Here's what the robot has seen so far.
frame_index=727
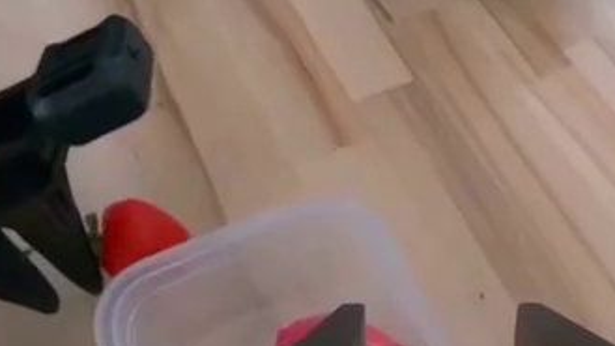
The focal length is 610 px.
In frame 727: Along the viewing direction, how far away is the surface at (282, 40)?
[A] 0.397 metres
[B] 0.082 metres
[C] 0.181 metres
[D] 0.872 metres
[A] 0.397 metres
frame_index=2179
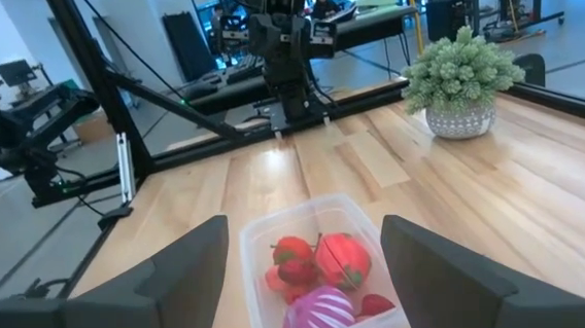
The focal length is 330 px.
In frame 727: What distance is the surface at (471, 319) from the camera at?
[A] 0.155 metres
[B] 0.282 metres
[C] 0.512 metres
[B] 0.282 metres
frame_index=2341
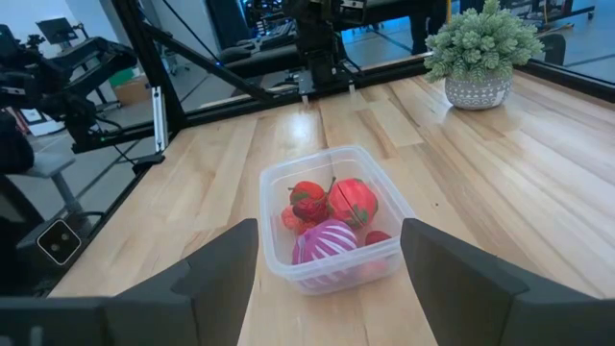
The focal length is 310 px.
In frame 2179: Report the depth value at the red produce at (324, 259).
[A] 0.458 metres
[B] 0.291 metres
[B] 0.291 metres
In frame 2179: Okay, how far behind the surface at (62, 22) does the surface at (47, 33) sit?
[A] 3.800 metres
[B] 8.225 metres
[A] 3.800 metres
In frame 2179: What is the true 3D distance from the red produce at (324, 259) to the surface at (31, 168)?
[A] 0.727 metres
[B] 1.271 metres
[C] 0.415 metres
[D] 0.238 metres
[A] 0.727 metres
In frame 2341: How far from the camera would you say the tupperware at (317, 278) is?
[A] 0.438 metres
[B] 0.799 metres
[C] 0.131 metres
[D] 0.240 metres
[D] 0.240 metres
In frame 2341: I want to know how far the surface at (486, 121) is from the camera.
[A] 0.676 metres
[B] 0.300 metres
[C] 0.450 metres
[C] 0.450 metres
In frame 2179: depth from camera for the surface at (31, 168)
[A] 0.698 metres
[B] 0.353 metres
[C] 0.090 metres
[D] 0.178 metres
[A] 0.698 metres
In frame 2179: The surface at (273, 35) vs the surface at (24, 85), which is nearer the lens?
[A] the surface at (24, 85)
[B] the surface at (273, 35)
[B] the surface at (273, 35)
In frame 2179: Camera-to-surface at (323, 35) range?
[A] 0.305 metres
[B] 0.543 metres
[B] 0.543 metres
